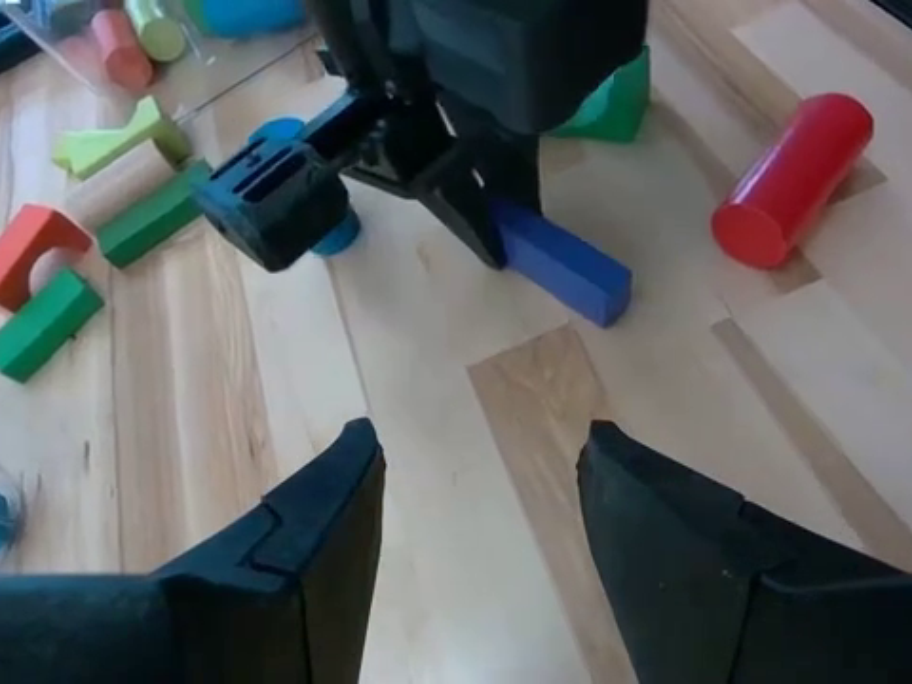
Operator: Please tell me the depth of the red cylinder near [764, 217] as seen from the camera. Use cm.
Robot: About 21 cm
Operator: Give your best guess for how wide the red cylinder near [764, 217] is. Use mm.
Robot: About 28 mm
